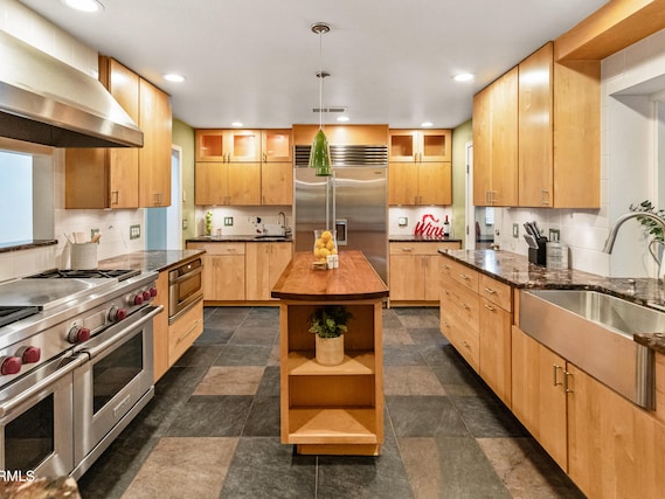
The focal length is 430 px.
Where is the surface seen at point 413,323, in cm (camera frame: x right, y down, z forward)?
(92, 84, 496)

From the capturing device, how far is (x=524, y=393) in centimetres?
234

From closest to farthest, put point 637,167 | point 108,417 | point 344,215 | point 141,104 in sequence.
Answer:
point 108,417 < point 637,167 < point 141,104 < point 344,215

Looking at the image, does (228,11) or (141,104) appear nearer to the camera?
(228,11)

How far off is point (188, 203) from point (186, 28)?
3.36 metres

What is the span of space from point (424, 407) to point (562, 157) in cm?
181

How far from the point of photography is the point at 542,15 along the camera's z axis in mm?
2451

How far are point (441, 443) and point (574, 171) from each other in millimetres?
1819

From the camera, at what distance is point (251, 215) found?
619 cm

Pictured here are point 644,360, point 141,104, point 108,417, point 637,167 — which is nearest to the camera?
point 644,360

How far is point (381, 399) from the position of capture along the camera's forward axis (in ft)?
7.17

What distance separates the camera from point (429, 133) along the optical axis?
19.3 feet

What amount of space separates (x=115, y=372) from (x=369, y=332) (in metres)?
1.38

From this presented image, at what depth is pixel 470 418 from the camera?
2684mm

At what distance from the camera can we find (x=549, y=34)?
2696 mm

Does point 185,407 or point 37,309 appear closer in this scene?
point 37,309

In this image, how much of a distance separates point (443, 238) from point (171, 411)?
13.1 feet

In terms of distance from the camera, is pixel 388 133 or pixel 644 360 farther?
pixel 388 133

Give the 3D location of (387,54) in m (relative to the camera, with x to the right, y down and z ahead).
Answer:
(0.38, -1.37, 3.05)

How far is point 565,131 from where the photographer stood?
274 centimetres

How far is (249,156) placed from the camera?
5875mm

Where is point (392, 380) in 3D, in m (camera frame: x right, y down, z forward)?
(0.45, 0.99, 3.28)

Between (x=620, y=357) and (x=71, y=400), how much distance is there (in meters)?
2.17
